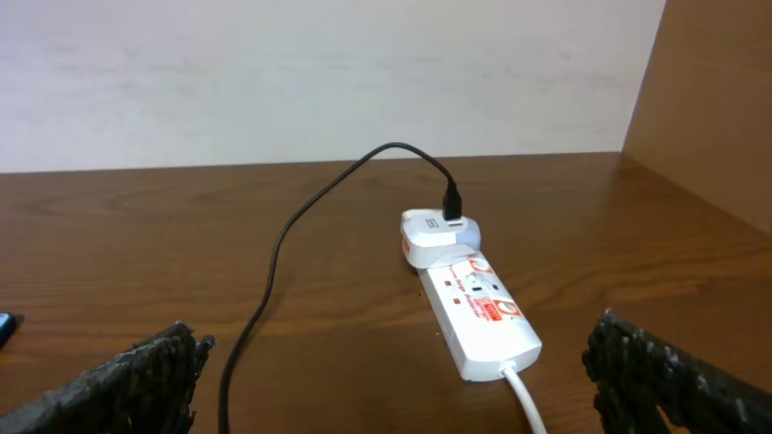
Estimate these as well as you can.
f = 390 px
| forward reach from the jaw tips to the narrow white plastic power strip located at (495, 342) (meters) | 0.150 |
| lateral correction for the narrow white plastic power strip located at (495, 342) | right |
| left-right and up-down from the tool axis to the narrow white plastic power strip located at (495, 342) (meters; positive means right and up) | [0.082, -0.132] |
